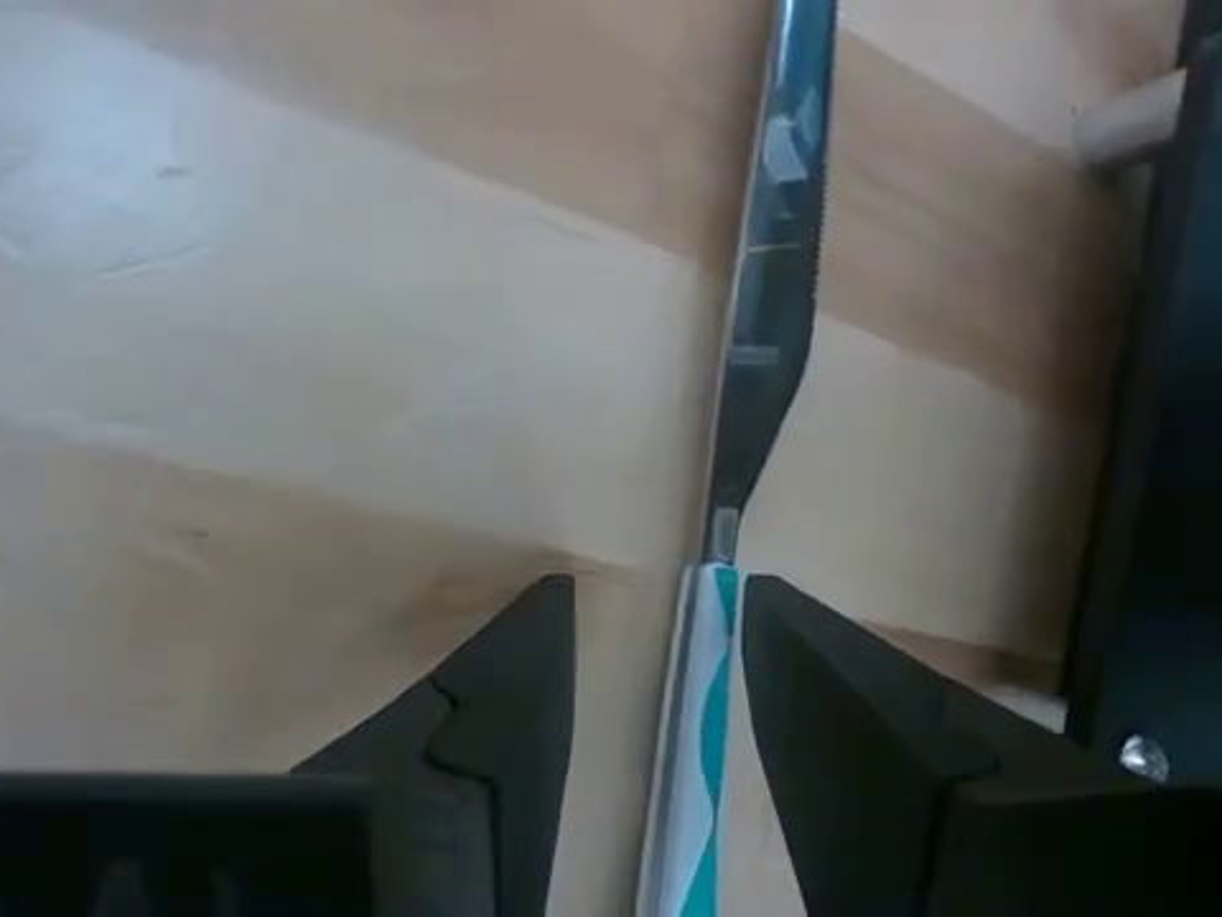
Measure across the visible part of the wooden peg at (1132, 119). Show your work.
Real size ≈ 1.2 cm
Edge pixels: (1122, 94), (1149, 157)
Apparent size = √((1149 - 1122)² + (157 - 94)²) = 69 px
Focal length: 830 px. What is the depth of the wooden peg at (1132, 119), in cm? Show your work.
Distance = focal length · real size / apparent size = 830 · 1.2 / 69 = 14.4 cm
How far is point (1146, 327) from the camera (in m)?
0.12
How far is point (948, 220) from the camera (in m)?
0.13
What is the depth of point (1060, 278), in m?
0.14
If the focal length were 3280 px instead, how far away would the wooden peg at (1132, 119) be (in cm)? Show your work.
Distance = focal length · real size / apparent size = 3280 · 1.2 / 69 = 57.0 cm
